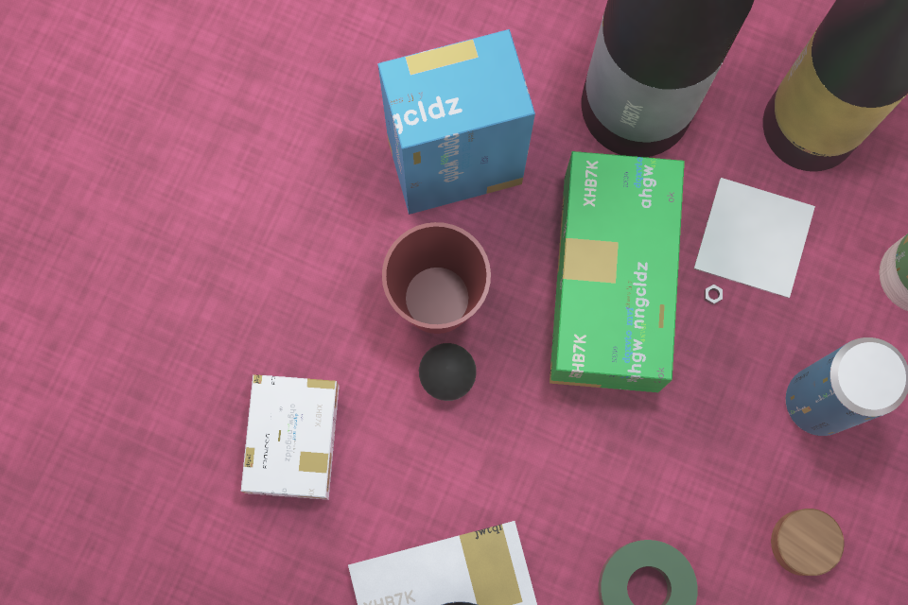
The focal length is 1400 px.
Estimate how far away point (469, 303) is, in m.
1.056
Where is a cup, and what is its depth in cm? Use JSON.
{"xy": [436, 276], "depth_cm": 107.2}
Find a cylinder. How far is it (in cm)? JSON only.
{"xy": [807, 542], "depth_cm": 101.5}
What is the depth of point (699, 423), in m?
1.054
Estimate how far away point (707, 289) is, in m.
1.068
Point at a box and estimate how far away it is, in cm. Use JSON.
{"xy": [618, 272], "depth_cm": 100.7}
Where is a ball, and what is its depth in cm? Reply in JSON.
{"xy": [447, 371], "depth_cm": 101.8}
